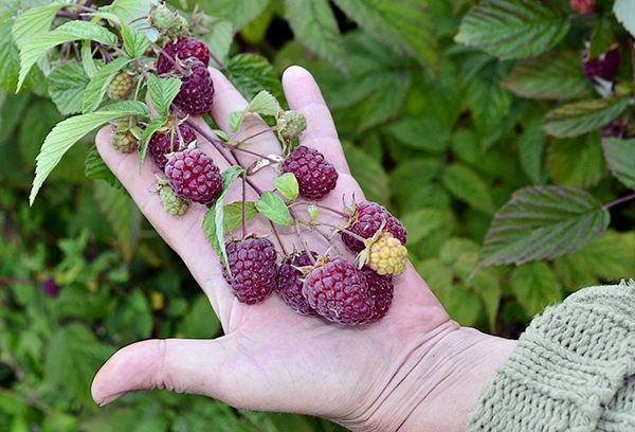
the green leaf at (543,226) depth (from camera) (inches): 12.8
the unripe yellow raspberry at (387,255) distance to camera (inches): 10.3
distance between the green leaf at (543,226) and the ripe red raspberry at (340,292) (inches): 4.5
depth reading for the ripe red raspberry at (340,292) (inches): 10.0
